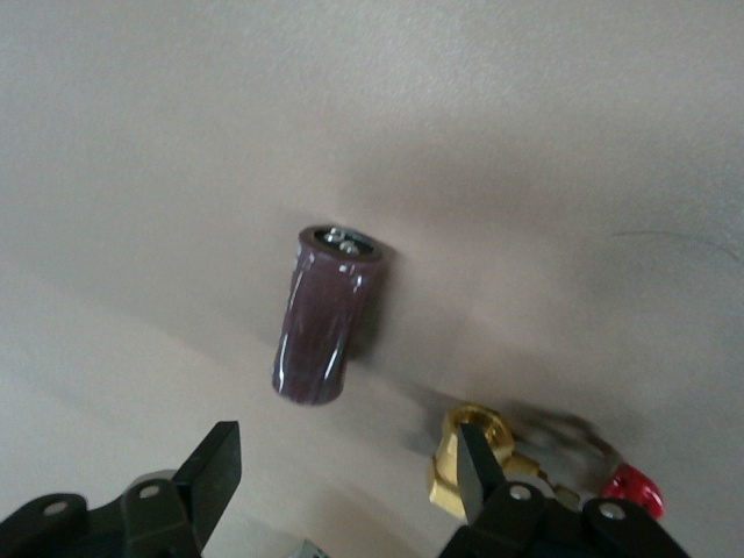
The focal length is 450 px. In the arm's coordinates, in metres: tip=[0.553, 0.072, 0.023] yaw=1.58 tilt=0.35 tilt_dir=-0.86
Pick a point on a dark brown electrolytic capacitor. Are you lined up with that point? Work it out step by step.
Dark brown electrolytic capacitor: at (340, 262)
Where the gripper would land: (370, 407)
Offset right in the picture: about -0.001 m
Offset up in the picture: about 0.071 m
Picture right, in the arm's axes = (cos(yaw), sin(yaw)) = (cos(1.58), sin(1.58)) = (-0.009, 1.000)
Picture up, in the arm's axes = (-sin(yaw), cos(yaw)) = (-1.000, -0.009)
Move = offset right * picture right + offset up * picture up = -0.001 * (-0.009, 1.000) + 0.071 * (-1.000, -0.009) = (-0.071, -0.002) m
Goal = tip + move = (0.553, 0.072) + (-0.071, -0.002) = (0.482, 0.070) m
Distance to move = sqrt((-0.071)^2 + (-0.002)^2) = 0.071 m
Lined up (within 0.02 m)? 0.071 >= 0.02, so no
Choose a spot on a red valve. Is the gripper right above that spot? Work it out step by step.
Red valve: at (629, 483)
Where the gripper would land: (370, 407)
Offset right in the picture: about 0.094 m
Offset up in the picture: about 0.002 m
Picture right, in the arm's axes = (cos(yaw), sin(yaw)) = (cos(1.58), sin(1.58)) = (-0.009, 1.000)
Picture up, in the arm's axes = (-sin(yaw), cos(yaw)) = (-1.000, -0.009)
Move = offset right * picture right + offset up * picture up = 0.094 * (-0.009, 1.000) + 0.002 * (-1.000, -0.009) = (-0.003, 0.094) m
Goal = tip + move = (0.553, 0.072) + (-0.003, 0.094) = (0.550, 0.166) m
Distance to move = sqrt((-0.003)^2 + 0.094^2) = 0.094 m
Lined up (within 0.02 m)? 0.094 >= 0.02, so no
